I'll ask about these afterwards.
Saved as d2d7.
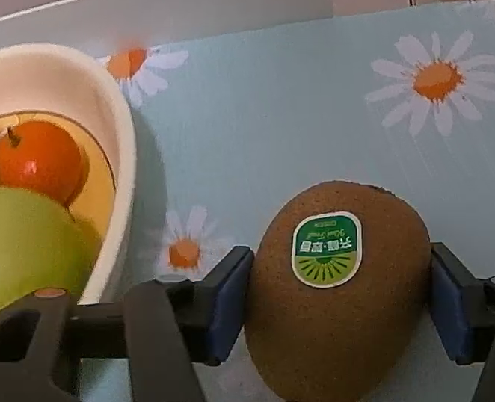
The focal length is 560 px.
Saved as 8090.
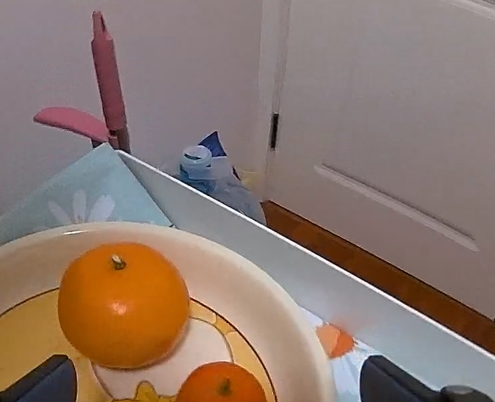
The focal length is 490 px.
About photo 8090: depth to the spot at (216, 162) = 888 mm
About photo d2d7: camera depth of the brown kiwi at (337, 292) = 128 mm
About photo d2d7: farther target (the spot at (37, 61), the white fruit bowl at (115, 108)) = The spot at (37, 61)
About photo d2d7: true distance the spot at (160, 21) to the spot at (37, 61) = 61 mm
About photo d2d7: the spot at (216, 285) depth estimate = 122 mm
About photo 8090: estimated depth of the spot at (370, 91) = 1137 mm
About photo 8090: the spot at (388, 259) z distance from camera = 1352 mm
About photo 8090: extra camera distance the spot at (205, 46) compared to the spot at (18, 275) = 840 mm
